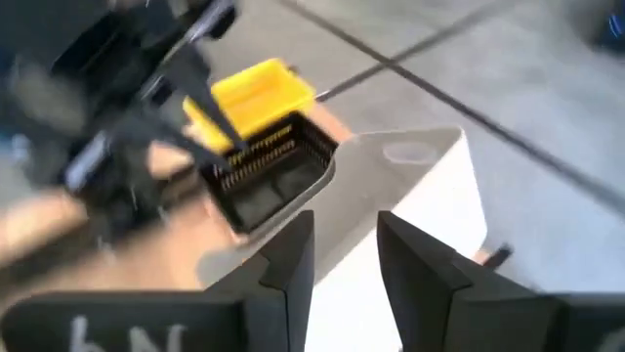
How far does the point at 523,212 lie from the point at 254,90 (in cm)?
133.9

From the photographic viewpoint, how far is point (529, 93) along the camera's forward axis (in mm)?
1832

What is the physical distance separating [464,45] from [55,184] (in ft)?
8.24

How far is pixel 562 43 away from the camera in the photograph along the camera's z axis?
209.9 centimetres

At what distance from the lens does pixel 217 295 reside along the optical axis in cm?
3.6

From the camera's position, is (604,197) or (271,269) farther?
(604,197)

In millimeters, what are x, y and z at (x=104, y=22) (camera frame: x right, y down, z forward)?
(-122, -90, 186)

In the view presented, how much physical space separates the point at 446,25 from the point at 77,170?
2717mm

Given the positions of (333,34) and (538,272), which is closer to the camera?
(538,272)

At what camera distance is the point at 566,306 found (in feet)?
0.11

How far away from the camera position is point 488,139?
162.9 cm

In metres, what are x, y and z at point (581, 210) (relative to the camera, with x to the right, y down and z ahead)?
(1.150, 0.155, 1.326)

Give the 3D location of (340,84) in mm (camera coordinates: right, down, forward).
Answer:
(197, -573, 2032)

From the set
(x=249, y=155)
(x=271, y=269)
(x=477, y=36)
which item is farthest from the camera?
(x=477, y=36)

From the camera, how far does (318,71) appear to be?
2.14 meters

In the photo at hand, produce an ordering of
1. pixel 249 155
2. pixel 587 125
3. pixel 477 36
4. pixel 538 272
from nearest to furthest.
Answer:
pixel 249 155, pixel 538 272, pixel 587 125, pixel 477 36

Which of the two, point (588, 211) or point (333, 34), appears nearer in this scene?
point (588, 211)

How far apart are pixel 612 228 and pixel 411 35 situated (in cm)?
171.6

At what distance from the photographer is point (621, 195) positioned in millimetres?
1359

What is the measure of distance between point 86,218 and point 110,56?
533 millimetres

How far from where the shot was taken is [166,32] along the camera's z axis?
222mm

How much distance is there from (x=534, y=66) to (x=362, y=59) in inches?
42.48

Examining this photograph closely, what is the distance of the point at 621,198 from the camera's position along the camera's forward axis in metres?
1.34
